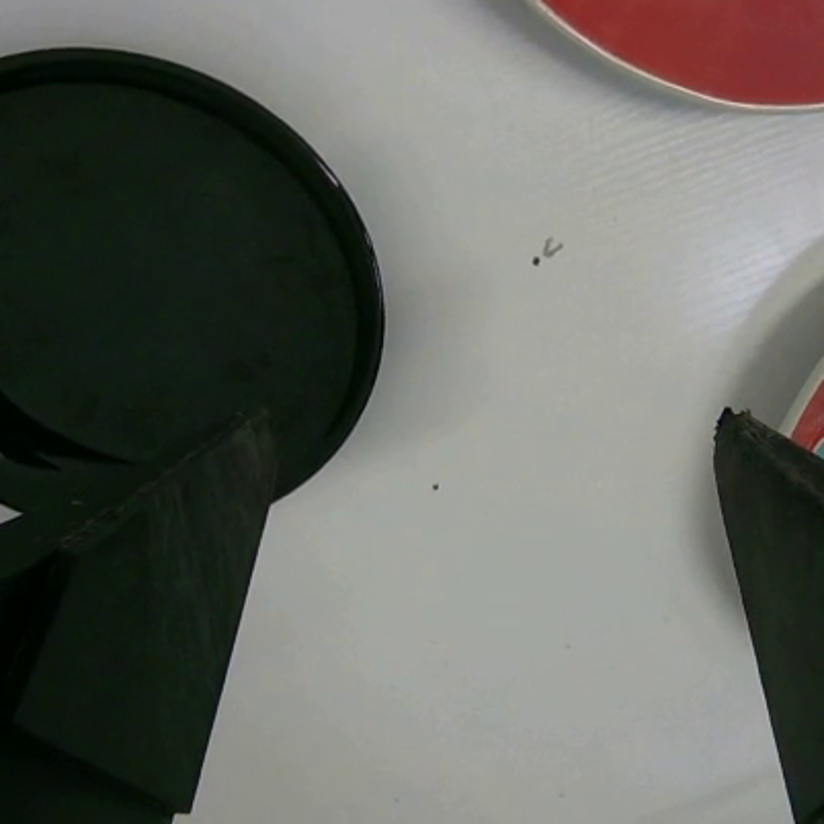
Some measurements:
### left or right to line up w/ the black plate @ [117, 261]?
left

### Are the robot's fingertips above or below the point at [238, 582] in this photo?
above

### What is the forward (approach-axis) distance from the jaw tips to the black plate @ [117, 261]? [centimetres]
8.5 centimetres

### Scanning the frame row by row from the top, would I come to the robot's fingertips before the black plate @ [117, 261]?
no

